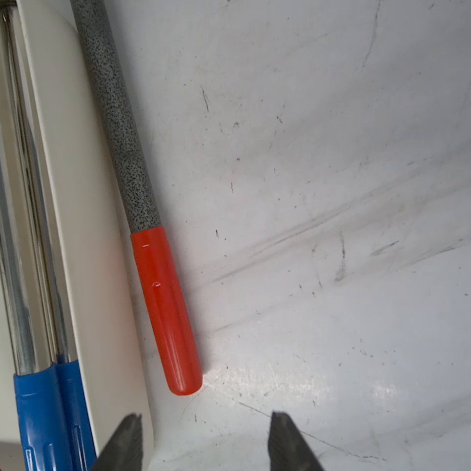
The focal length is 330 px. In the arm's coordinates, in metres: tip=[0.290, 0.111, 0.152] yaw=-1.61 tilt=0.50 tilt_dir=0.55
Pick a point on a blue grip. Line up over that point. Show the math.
Blue grip: pixel (41, 413)
Going straight down, the gripper lands at: (266, 313)
Offset right in the image ~ -0.132 m
Offset up in the image ~ -0.055 m
Image right, in the arm's axes = (cos(yaw), sin(yaw)) = (cos(-1.61), sin(-1.61)) = (-0.039, -0.999)
Image up, in the arm's axes = (-sin(yaw), cos(yaw)) = (0.999, -0.039)
Move = offset right * image right + offset up * image up = -0.132 * (-0.039, -0.999) + (-0.055) * (0.999, -0.039) = (-0.050, 0.134) m
Goal = tip + move = (0.290, 0.111) + (-0.050, 0.134) = (0.240, 0.245) m
Distance to move = sqrt((-0.050)**2 + 0.134**2) = 0.143 m
Lined up before moving (within 0.02 m)? 0.143 >= 0.02, so no
